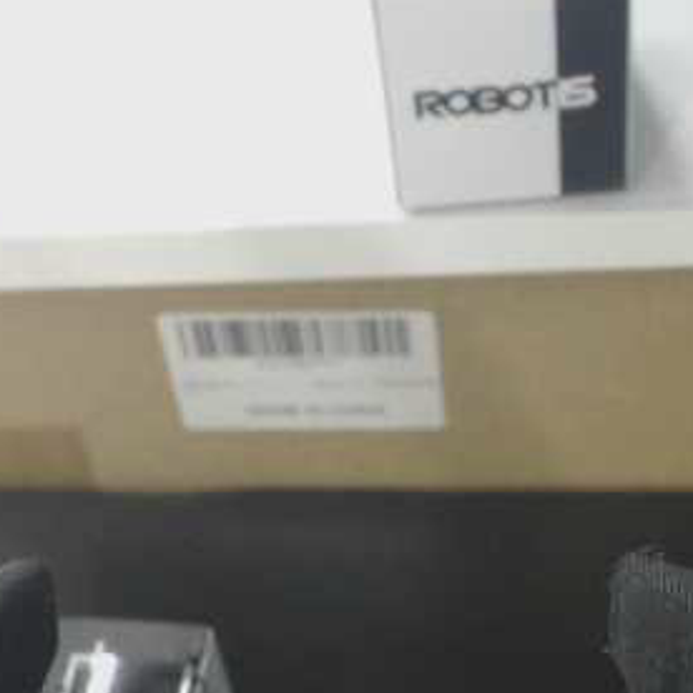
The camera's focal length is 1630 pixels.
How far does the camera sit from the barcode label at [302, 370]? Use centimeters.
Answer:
41.1 cm
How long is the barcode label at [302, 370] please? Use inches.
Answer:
2.8 in
